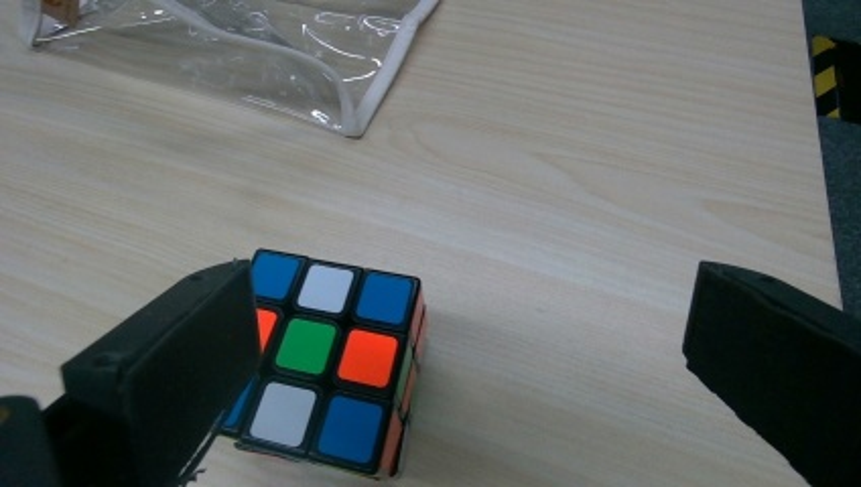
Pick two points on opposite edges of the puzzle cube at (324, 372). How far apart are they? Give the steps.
True size ≈ 5.5 cm
Edge pixels: (308, 459), (345, 266)
Size in the image = √((345 - 308)² + (459 - 266)²) = 197 px
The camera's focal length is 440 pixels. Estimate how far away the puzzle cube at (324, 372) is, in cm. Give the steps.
Depth = focal length × true size / size in the image = 440 × 5.5 / 197 = 12.3 cm
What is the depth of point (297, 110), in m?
0.255
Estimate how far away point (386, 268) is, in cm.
20.2
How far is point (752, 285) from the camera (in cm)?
7.3
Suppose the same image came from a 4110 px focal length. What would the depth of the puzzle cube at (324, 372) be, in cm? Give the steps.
Depth = focal length × true size / size in the image = 4110 × 5.5 / 197 = 114.7 cm
